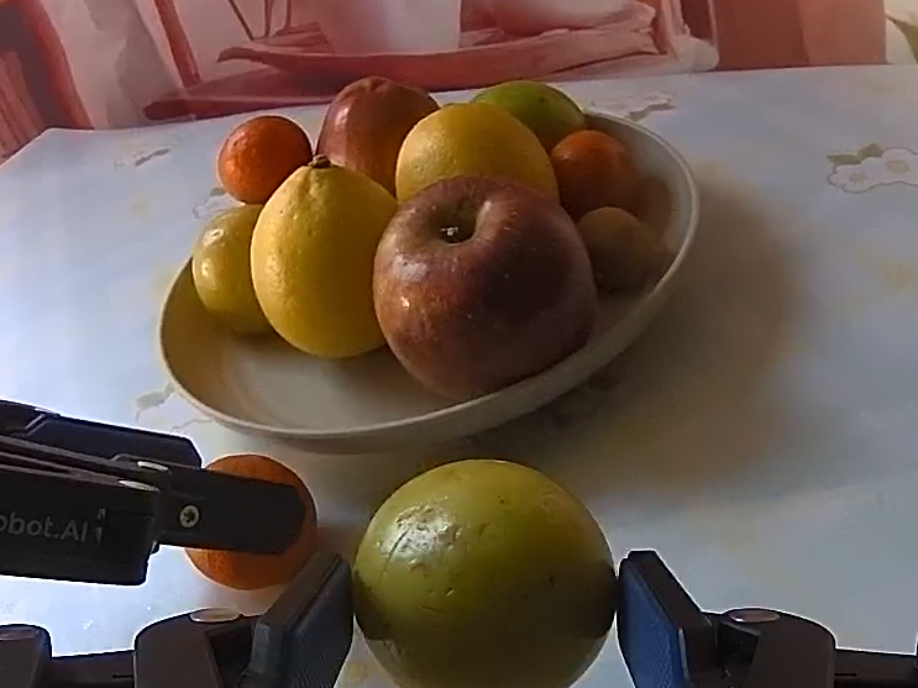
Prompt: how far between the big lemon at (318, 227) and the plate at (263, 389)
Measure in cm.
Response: 6.7 centimeters.

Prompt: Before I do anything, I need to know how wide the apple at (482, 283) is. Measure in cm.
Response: 6.0 centimeters.

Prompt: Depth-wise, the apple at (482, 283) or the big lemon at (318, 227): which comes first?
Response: The apple.

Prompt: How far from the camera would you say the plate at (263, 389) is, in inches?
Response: 12.5 inches.

